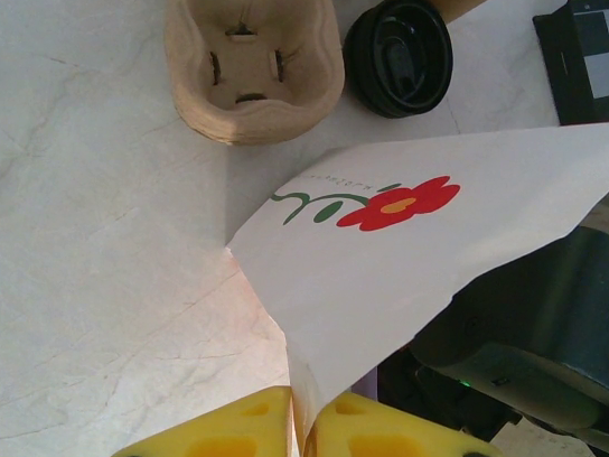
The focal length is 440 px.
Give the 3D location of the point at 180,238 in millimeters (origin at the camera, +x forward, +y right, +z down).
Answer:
(320, -90, 7)

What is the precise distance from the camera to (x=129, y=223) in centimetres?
30.9

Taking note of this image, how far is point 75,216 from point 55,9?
14.5 centimetres

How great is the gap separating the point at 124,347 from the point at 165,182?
0.397 ft

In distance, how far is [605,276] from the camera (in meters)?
0.106

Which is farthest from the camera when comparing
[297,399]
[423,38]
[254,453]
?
[423,38]

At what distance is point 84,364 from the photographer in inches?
11.50

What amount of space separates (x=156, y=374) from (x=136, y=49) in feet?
0.771

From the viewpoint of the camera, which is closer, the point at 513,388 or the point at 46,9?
the point at 513,388

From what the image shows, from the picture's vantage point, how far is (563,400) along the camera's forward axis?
0.406 feet

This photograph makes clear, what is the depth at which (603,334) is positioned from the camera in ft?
0.342

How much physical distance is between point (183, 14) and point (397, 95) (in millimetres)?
177

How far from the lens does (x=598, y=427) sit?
12.8 cm

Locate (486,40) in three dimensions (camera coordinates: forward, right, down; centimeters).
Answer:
(43.0, 17.6, -18.1)

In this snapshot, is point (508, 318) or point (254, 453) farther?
point (508, 318)

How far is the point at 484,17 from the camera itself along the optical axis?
1.416ft

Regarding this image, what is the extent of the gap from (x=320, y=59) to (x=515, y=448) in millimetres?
373

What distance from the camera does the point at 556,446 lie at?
40.7 cm

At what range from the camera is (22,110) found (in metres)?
0.293

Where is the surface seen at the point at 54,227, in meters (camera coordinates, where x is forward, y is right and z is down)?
(0.293, -0.169, 0.000)

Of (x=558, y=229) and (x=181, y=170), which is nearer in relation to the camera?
(x=558, y=229)

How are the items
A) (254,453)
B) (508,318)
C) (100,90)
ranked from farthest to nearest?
(100,90)
(508,318)
(254,453)

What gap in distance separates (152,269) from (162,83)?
0.137 metres
